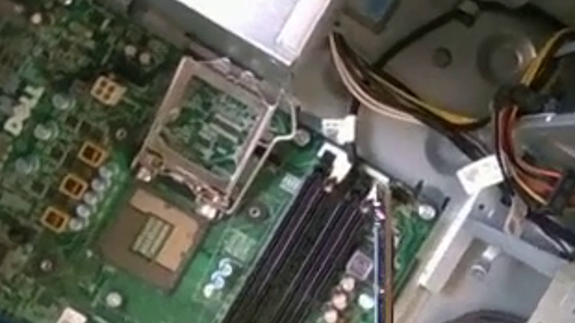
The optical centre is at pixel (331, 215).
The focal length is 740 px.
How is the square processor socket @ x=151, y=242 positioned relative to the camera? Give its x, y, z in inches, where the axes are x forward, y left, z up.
(14.3, 3.5, -0.5)
